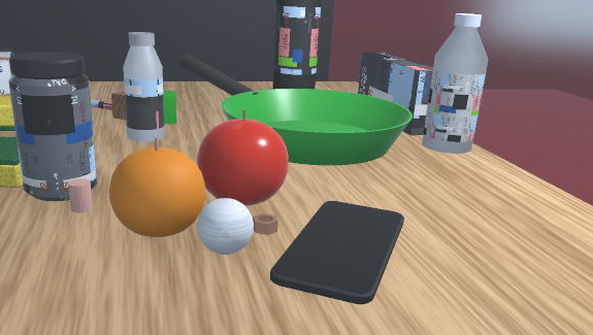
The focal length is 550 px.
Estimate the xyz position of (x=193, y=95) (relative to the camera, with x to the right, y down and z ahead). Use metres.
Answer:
(-0.178, -0.124, 0.952)

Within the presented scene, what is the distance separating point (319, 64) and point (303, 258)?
996mm

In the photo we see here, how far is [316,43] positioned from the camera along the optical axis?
3.167 ft

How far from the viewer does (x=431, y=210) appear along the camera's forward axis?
526 mm

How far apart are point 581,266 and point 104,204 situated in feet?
1.317

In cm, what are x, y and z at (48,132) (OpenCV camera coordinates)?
(-21.3, -3.0, 46.8)

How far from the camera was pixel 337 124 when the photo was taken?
800mm

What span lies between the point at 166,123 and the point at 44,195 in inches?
11.69

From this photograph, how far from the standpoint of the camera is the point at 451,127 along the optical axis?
0.698m

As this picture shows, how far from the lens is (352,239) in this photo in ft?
1.439

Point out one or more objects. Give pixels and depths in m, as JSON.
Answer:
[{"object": "pan", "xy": [315, 118], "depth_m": 0.812}, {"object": "bottle", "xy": [456, 89], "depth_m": 0.683}, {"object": "phone", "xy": [340, 253], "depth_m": 0.416}]

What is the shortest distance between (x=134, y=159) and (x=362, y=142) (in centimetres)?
28.4

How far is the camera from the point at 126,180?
1.332 ft

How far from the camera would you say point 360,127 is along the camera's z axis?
2.577 ft

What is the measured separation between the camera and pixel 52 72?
0.457 m
